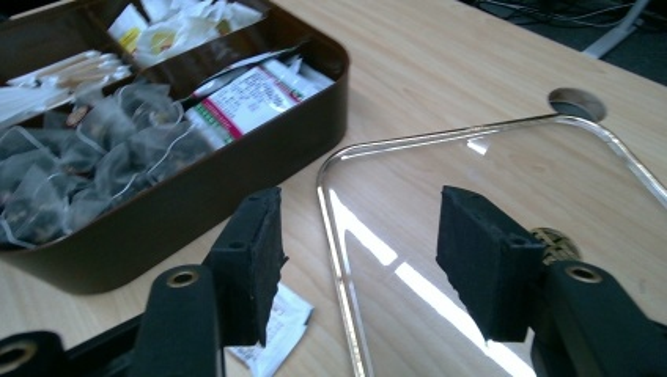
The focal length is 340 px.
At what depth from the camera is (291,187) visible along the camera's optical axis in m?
0.26

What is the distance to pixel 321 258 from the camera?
0.23 m

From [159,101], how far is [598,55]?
1.72 m

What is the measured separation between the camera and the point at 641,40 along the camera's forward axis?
1479 mm

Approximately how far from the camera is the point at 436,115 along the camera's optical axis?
0.31 m

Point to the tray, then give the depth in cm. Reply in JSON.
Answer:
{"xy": [236, 165], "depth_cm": 21.7}

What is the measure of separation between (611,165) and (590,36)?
1621 mm

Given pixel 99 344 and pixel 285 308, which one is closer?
pixel 99 344

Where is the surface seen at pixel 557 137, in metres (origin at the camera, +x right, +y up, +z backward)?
(0.191, 0.043, -0.288)

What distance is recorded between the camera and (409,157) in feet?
0.91

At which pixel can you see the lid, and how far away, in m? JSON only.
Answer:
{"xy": [488, 172], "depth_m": 0.268}

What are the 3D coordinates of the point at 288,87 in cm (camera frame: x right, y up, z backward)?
(-3.2, 7.4, -24.9)

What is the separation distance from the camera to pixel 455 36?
1.250 ft

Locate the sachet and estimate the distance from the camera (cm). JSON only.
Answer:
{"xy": [274, 330], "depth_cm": 19.9}

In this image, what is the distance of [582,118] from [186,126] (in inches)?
12.78

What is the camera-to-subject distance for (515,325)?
0.07 m

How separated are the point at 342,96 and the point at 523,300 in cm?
20.3

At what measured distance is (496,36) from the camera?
380 mm

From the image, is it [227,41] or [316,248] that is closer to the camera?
[316,248]

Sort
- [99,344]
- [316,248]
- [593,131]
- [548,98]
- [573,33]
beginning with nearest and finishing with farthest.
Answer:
[99,344], [316,248], [593,131], [548,98], [573,33]
